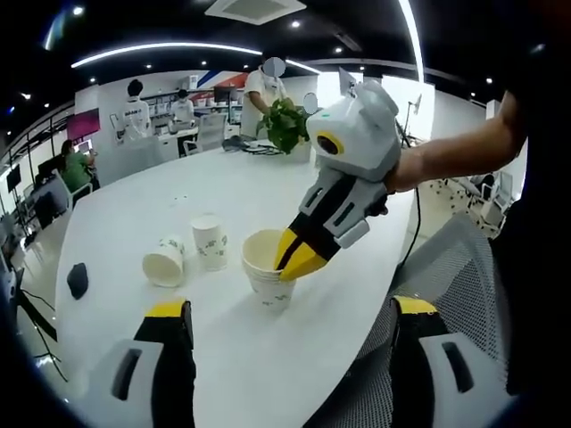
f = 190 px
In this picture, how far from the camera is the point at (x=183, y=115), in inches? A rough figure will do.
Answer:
Around 122 in
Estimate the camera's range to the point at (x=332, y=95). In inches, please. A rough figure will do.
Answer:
Around 195 in
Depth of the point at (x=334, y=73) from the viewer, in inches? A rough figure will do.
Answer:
Around 182 in
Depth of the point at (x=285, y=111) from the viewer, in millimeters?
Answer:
Around 767 mm
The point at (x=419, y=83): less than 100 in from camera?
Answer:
No
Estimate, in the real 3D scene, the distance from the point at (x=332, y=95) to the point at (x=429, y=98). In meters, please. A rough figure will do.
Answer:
Around 3.04 m
